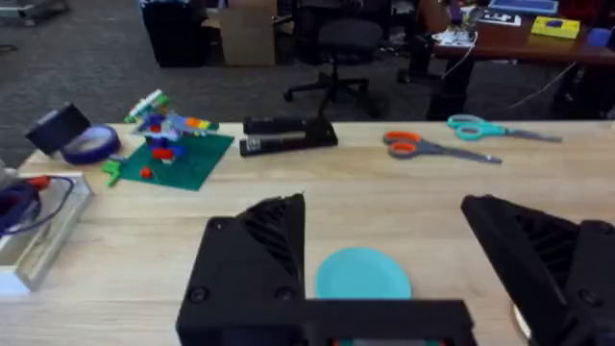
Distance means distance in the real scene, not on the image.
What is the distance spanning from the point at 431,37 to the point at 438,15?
140 millimetres

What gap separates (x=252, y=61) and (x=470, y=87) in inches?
74.21

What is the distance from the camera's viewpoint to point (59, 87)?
2930mm

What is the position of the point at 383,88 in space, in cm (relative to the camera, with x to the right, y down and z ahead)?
(64.1, -71.0, 283.2)

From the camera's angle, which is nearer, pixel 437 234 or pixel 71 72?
pixel 437 234

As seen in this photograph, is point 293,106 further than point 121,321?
Yes

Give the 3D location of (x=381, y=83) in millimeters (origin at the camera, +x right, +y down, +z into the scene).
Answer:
(643, -778, 2912)

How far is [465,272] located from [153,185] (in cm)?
48.8

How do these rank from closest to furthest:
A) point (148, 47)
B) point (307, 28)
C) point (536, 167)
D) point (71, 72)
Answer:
point (536, 167), point (307, 28), point (71, 72), point (148, 47)

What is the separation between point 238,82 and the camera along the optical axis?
2983 millimetres

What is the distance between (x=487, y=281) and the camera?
17.32 inches

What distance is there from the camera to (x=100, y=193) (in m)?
0.57

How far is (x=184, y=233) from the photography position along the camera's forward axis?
503 mm

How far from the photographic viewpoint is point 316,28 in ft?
7.10

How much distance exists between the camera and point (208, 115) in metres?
2.55

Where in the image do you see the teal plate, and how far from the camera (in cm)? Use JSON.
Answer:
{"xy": [364, 274], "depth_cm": 44.2}

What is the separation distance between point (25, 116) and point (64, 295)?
9.308ft

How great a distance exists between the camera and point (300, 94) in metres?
2.80
